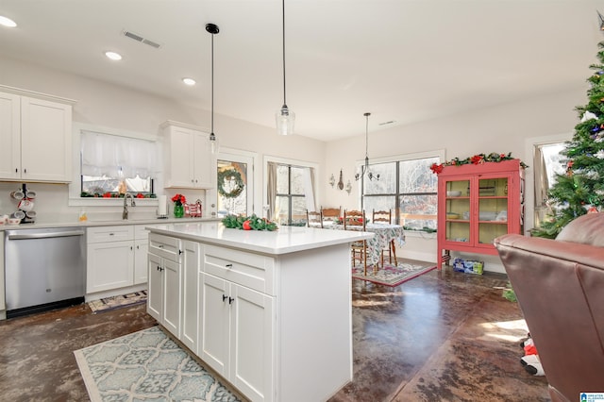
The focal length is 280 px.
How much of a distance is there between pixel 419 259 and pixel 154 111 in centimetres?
536

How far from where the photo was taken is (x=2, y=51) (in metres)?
2.99

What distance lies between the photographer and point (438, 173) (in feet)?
15.7

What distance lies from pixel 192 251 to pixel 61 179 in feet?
8.15

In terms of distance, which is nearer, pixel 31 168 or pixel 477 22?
pixel 477 22

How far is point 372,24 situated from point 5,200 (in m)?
4.38

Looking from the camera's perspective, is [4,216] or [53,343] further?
[4,216]

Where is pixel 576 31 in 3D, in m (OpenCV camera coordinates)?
(2.59, -1.60, 2.60)

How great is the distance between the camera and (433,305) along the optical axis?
309 centimetres

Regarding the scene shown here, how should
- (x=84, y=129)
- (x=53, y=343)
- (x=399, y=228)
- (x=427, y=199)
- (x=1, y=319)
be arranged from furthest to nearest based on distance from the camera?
1. (x=427, y=199)
2. (x=399, y=228)
3. (x=84, y=129)
4. (x=1, y=319)
5. (x=53, y=343)

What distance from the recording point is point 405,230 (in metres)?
5.64

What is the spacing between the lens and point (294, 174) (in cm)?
647

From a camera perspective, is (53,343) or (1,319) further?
(1,319)

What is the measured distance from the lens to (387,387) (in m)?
1.74

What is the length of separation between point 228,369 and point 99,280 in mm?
2588

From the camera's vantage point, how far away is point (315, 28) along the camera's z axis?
8.46 ft

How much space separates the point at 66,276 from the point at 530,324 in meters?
4.04

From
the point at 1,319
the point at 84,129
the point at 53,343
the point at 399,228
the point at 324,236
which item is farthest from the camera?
the point at 399,228

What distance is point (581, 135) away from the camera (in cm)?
184

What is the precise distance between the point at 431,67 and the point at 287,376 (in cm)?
354

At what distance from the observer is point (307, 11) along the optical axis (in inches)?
92.6

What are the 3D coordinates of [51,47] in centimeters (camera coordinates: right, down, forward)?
(-265, -162, 291)

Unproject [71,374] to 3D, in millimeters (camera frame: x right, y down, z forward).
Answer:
(-1588, 1192, 1894)
